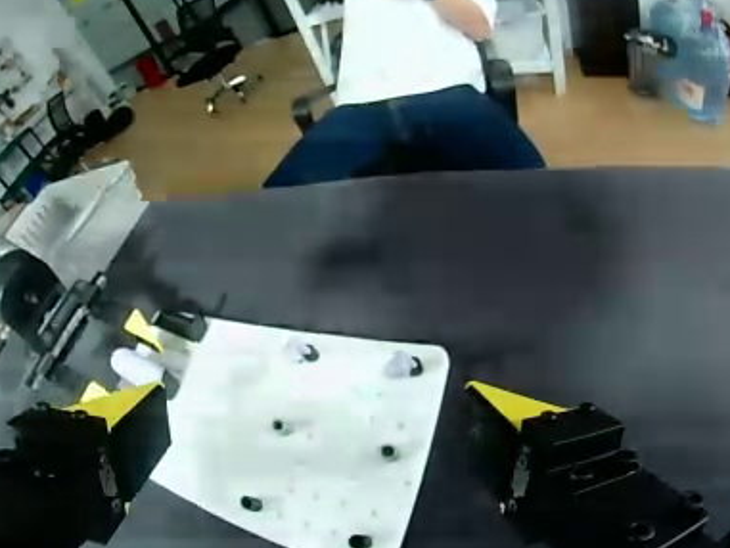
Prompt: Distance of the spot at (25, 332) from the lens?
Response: 10.4 inches

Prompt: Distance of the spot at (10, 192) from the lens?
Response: 110.3 inches

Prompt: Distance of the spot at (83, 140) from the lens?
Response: 121.1 inches

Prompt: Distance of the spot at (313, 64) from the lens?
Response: 108.2 inches

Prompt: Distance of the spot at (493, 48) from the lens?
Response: 65.3 inches

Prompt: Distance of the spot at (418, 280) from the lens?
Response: 12.8 inches

